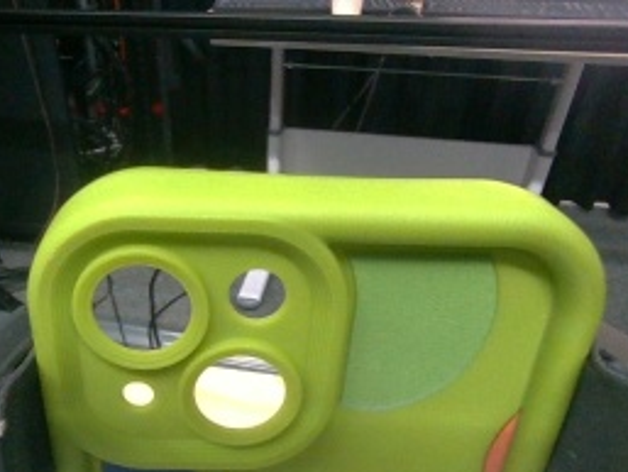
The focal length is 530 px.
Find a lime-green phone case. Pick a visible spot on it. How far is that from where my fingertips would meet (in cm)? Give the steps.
Where the fingertips would meet: pixel (280, 323), depth ≈ 11.2 cm
Lime-green phone case: pixel (309, 392), depth ≈ 7.4 cm
Forward = object depth - fingertip depth = 7.4 - 11.2 = -3.8 cm
Right of the fingertips ≈ 0.1 cm
Down from the fingertips ≈ 0.7 cm
Total distance = sqrt(forward^2 + right^2 + down^2) = sqrt((-3.8)^2 + 0.1^2 + 0.7^2) = 3.9 cm
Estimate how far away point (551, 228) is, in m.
0.07
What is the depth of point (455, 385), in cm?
7.7
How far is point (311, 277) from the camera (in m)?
0.07
